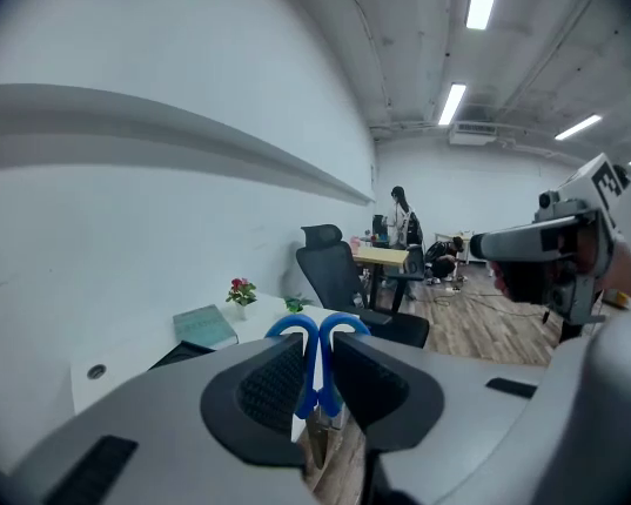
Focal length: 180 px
**Estimate the distance between the camera and the surface at (407, 107). Measure in m. Leave out the unit.**
2.78

**How far from the camera would you say the surface at (482, 227) is (m)? Leave out the unit.**
3.44

**Report the depth value at the surface at (337, 125). Measure in m. Leave out the unit.**
1.60

**From where the camera stands, is the surface at (452, 135) or the surface at (188, 179) closer?**
surface at (188, 179)

